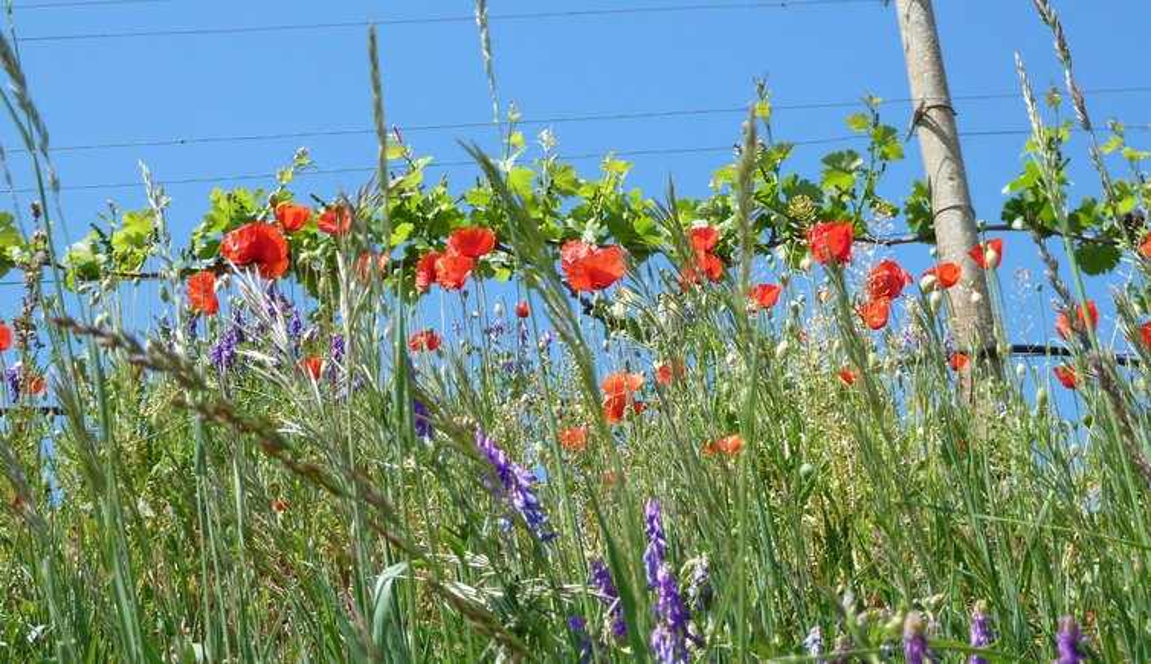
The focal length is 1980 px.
What's the range from the camera to the purple vetch flower near (516, 487)? Answer in a sentence. Answer: The camera sees the purple vetch flower near (516, 487) at a depth of 3.6 feet.
Is pixel (843, 547) nearer to the camera than the red flower petal near (257, 249), or the other way round? Answer in a sentence. Answer: Of pixel (843, 547) and the red flower petal near (257, 249), the one nearer the lens is pixel (843, 547).
Measure how far the red flower petal near (257, 249) and the purple vetch flower near (516, 487) are from each other. Answer in a sentence. Answer: The estimated distance from the purple vetch flower near (516, 487) to the red flower petal near (257, 249) is 3.3 feet.
